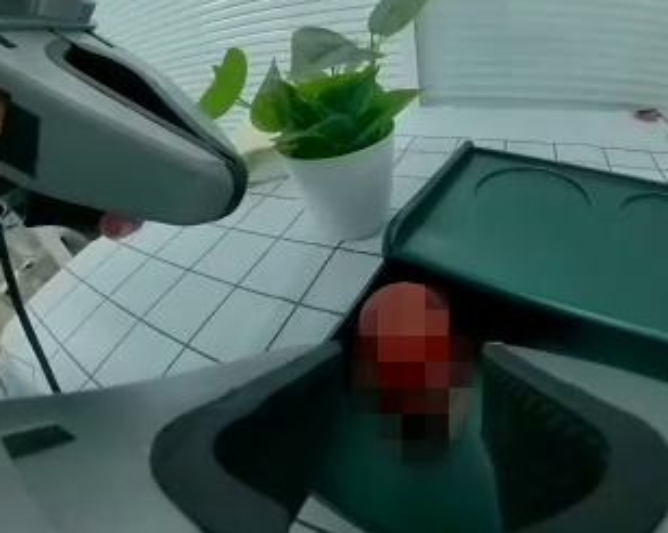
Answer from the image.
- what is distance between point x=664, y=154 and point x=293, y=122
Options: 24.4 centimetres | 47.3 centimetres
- 47.3 centimetres
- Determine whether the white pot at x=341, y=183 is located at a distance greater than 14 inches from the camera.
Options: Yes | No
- No
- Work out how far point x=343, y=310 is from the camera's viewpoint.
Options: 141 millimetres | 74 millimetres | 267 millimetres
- 267 millimetres
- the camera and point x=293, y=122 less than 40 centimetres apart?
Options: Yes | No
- Yes
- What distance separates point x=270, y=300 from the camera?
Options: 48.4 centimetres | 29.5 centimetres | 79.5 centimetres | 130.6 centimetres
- 29.5 centimetres
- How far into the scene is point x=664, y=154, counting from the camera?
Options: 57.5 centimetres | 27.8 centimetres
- 27.8 centimetres
